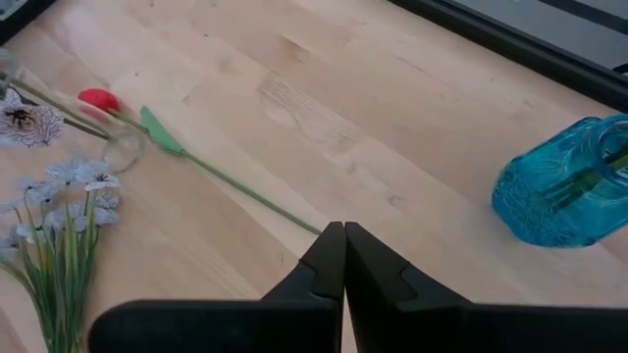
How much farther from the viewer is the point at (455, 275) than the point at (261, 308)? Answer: Estimated 240 mm.
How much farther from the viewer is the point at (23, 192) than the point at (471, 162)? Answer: Estimated 61 mm.
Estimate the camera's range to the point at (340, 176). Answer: I'd say 320 mm.
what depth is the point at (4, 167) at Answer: About 384 mm from the camera.
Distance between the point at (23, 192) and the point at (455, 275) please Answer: Around 477 mm.
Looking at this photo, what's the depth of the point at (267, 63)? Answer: Somewhere near 381 mm.
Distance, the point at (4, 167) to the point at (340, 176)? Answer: My estimate is 409 mm.
